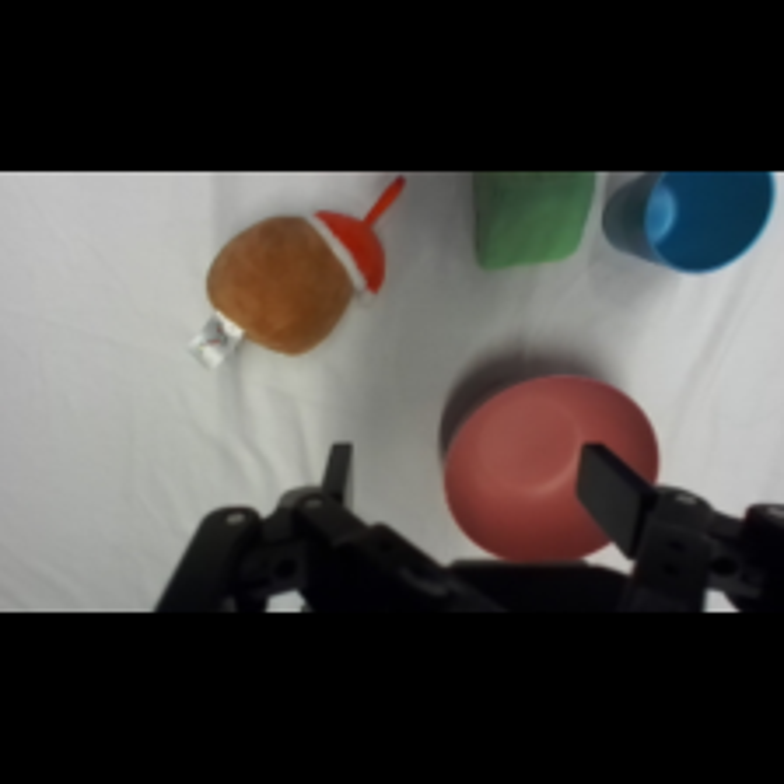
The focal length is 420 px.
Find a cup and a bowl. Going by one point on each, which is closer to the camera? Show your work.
Cup: pixel (694, 215), depth ≈ 32.5 cm
Bowl: pixel (547, 463), depth ≈ 41.2 cm
Comparison: 32.5 < 41.2
Closer: cup
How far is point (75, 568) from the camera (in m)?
0.47
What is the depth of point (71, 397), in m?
0.41
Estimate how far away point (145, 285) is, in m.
0.37
